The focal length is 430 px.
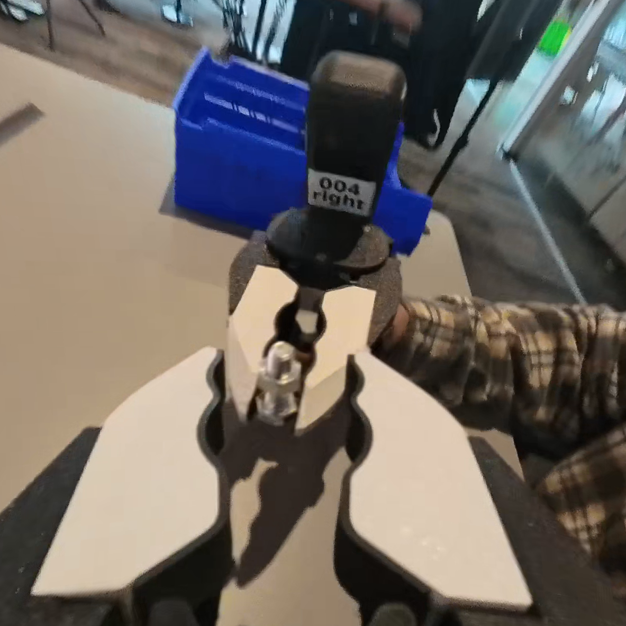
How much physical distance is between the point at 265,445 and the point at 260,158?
0.297 meters

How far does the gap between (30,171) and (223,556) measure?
515mm

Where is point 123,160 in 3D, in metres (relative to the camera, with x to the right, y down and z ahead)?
(-0.232, -0.174, 0.537)

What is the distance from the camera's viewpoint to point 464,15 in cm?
179.3

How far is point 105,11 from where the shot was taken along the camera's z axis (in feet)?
10.590

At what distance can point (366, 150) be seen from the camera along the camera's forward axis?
0.777 ft

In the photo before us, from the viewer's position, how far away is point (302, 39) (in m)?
1.843

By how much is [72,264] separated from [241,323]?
25.2 centimetres

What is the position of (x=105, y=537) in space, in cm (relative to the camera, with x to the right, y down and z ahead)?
(-3.4, 3.7, 6.1)

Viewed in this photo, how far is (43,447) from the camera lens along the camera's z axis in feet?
0.824

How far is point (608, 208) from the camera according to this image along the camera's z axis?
9.803 feet

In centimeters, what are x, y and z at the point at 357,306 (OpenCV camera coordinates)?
(2.1, 0.0, 22.9)

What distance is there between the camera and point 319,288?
0.256 m

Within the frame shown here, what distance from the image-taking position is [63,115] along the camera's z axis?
1.850 feet

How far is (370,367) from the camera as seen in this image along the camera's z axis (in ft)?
0.381
